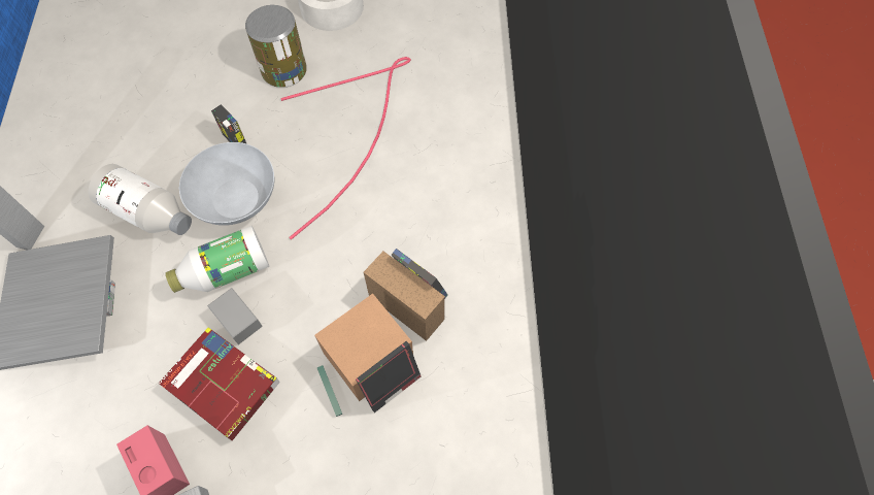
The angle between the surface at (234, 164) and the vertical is 41°.
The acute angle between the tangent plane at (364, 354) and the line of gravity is 90°.
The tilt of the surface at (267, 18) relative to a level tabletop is 0°.
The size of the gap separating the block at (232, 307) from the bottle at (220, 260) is 0.4 in.
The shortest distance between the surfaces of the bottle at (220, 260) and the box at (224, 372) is 2.0 in.
